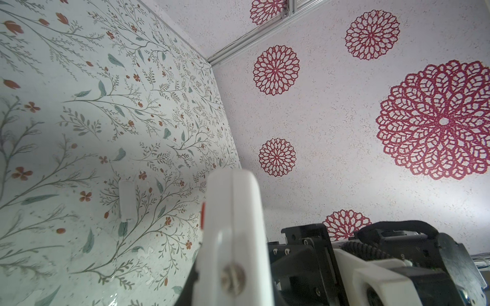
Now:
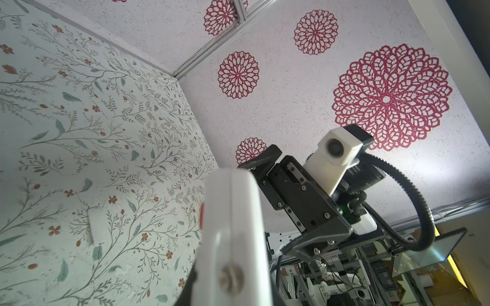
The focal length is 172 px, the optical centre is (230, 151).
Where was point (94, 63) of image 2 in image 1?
[140, 32]
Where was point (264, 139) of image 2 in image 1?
[292, 142]
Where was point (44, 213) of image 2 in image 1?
[78, 176]
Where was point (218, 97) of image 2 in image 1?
[250, 90]
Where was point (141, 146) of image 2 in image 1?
[173, 126]
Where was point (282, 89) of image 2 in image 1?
[321, 93]
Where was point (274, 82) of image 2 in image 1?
[314, 84]
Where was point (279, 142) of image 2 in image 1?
[308, 148]
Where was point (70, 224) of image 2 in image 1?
[100, 193]
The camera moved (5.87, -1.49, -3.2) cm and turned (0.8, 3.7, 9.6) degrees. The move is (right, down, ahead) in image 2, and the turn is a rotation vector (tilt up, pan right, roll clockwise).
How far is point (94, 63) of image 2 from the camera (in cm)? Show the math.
Same point in image 1: (140, 32)
Lens distortion: small, but non-square pixels can throw off triangulation
Estimated depth ~ 44.6 cm
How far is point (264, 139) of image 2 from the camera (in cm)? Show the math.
Same point in image 1: (292, 142)
Lens distortion: small
Without the rotation = (292, 142) rotated by (-0.8, -3.7, -9.6) degrees = (278, 135)
Parallax in x = 278 - 264 = 14 px
Pixels from centre = 278 - 230 = 48 px
Depth = (focal length * move right - pixels from centre * move ahead) / parallax = (172 * 5.87 - 48 * (-3.2)) / 14 = (1009.64 - (-153.6)) / 14 = 1163.24 / 14 = 83.1 cm
